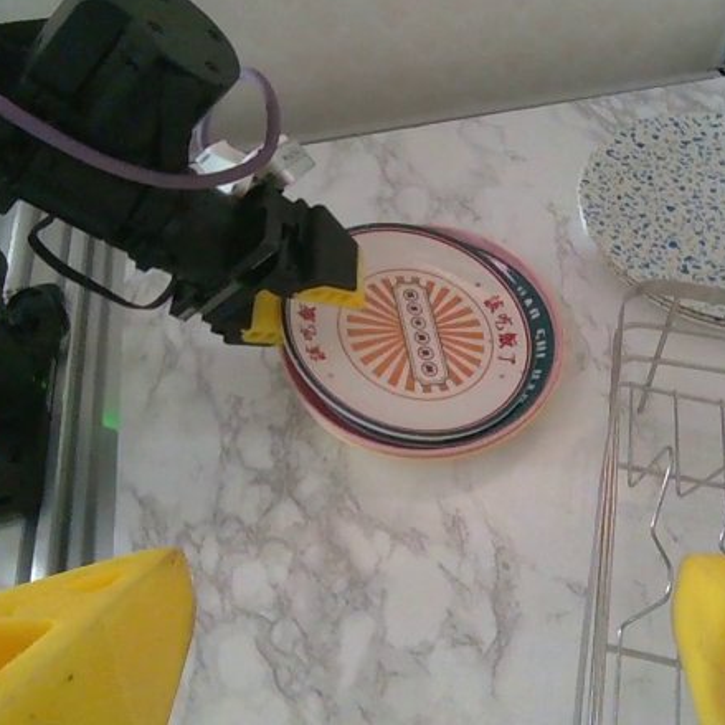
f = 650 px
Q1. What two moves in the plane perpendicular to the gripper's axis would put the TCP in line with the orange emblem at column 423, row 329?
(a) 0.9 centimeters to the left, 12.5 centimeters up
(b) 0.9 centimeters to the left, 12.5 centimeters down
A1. (b)

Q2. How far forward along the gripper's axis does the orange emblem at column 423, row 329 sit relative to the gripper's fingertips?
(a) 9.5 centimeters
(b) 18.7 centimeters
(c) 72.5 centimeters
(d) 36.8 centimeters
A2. (d)

